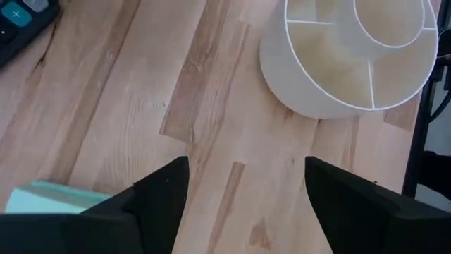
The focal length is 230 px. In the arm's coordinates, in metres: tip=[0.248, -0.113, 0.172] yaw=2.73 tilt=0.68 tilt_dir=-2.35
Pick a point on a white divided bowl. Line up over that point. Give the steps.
White divided bowl: at (352, 57)
Spot straight below the gripper: (198, 183)
Gap right in the picture ≈ 0.110 m
Gap up in the picture ≈ 0.100 m
Picture right, in the arm's axes = (cos(yaw), sin(yaw)) = (cos(2.73), sin(2.73)) = (-0.916, 0.400)
Picture up, in the arm's axes = (-sin(yaw), cos(yaw)) = (-0.400, -0.916)
Move = gap right × picture right + gap up × picture up = 0.110 × (-0.916, 0.400) + 0.100 × (-0.400, -0.916) = (-0.141, -0.048) m
Goal = tip + move = (0.248, -0.113) + (-0.141, -0.048) = (0.107, -0.161) m
Distance to move = √((-0.141)² + (-0.048)²) = 0.149 m
Lined up before moving (within 0.02 m)? 0.149 ≥ 0.02, so no
